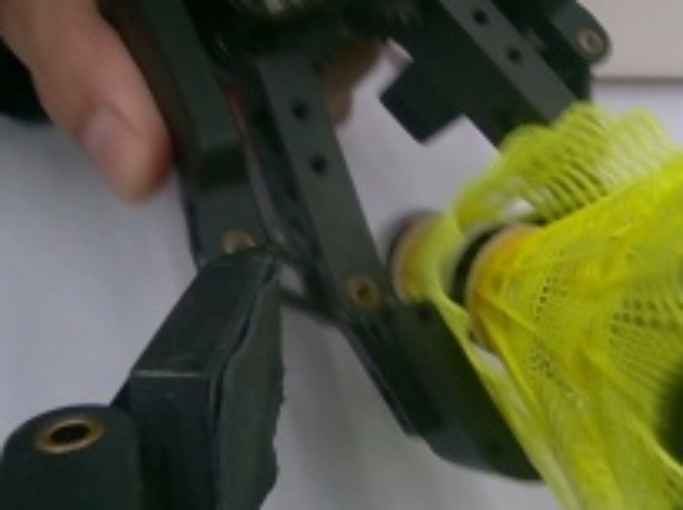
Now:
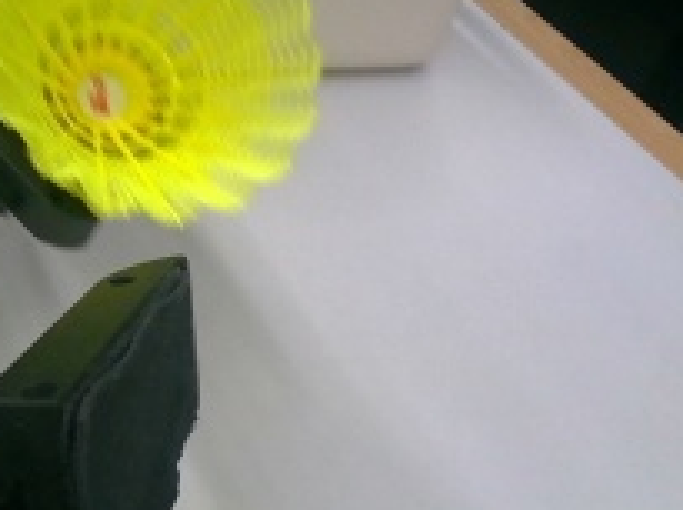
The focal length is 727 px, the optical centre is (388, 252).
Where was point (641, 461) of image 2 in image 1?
out of view
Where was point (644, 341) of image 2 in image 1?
out of view
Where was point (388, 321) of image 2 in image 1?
out of view
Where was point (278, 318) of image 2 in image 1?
hidden
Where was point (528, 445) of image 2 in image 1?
out of view
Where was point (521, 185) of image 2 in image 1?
out of view
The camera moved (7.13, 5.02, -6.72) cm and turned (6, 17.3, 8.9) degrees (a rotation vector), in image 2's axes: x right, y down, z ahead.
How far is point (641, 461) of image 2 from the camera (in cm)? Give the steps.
In image 1: out of view, so can't triangulate
Depth by eye ≈ 28.7 cm
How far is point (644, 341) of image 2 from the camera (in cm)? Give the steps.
In image 1: out of view, so can't triangulate
Depth by eye ≈ 33.8 cm
